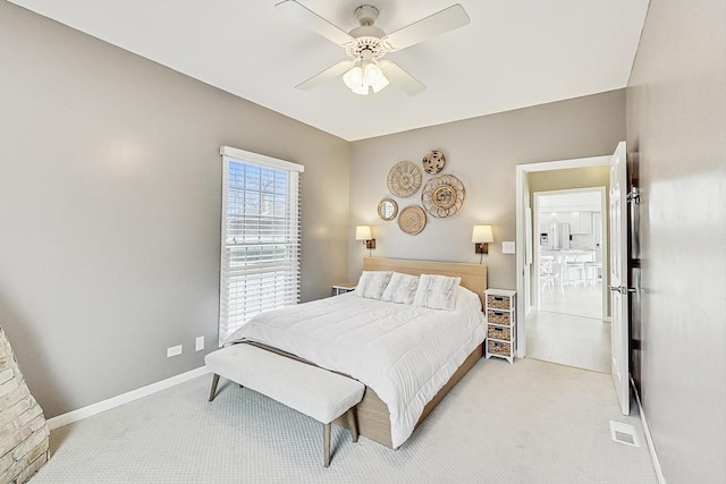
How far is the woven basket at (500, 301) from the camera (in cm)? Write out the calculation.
Edge pixels: (486, 301), (511, 303)
Actual span: about 26.4 cm
Span in the image = sqrt((511 - 486)^2 + (303 - 301)^2) = 25 px
Focal length: about 340 px
Distance = focal length * actual span / span in the image = 340 * 26.4 / 25 = 359.0 cm
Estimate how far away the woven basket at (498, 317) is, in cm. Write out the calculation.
Edge pixels: (487, 316), (513, 319)
Actual span: about 28.5 cm
Span in the image = sqrt((513 - 487)^2 + (319 - 316)^2) = 26 px
Distance = focal length * actual span / span in the image = 340 * 28.5 / 26 = 372.7 cm
